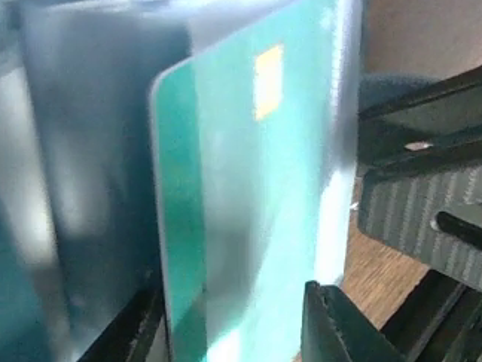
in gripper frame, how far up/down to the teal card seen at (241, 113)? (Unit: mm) Up: 33 mm
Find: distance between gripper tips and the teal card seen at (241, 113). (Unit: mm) Roughly 34 mm
